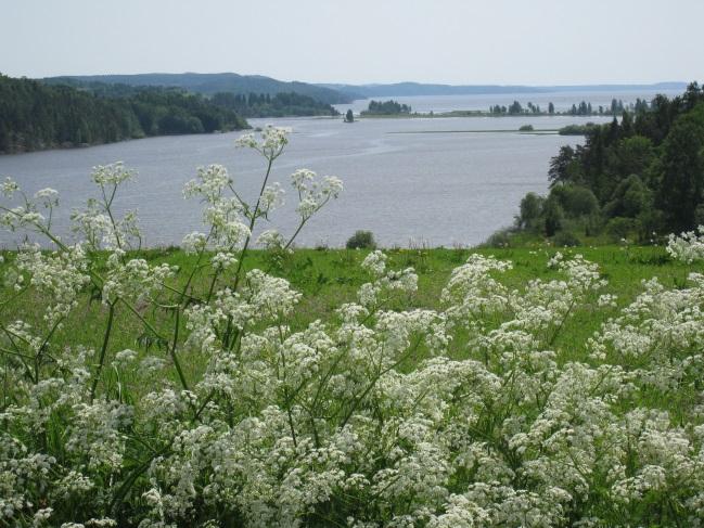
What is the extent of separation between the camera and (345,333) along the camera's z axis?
599cm

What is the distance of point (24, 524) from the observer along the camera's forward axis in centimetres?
604

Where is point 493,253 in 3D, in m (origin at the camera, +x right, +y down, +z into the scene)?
(3.44, -0.26, 19.58)

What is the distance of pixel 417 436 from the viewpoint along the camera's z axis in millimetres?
5512

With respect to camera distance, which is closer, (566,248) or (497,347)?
(497,347)

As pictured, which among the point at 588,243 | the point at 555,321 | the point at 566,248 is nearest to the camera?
the point at 555,321

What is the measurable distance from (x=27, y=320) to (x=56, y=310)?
7.11 metres

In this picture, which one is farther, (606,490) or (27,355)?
(27,355)

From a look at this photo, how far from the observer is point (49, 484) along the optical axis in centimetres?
632

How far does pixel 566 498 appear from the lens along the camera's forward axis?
17.1ft

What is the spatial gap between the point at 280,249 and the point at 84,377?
234 cm

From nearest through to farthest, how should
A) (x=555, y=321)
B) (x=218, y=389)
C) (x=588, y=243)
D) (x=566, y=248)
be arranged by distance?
(x=218, y=389), (x=555, y=321), (x=566, y=248), (x=588, y=243)

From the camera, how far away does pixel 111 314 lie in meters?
6.95

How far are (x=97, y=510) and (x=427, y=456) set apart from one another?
9.41 feet

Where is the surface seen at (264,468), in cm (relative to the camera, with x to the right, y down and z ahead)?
(-62, 145, 566)

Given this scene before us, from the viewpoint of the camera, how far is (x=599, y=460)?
6203mm

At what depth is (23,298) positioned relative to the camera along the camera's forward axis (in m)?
15.2

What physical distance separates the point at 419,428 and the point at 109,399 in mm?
3198

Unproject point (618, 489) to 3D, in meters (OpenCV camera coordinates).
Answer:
(1.77, 1.50, 5.33)

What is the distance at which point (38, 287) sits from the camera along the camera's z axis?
683 centimetres

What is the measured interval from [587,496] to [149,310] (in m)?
10.5

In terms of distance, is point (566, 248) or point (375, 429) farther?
point (566, 248)

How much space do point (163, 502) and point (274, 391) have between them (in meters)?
1.12
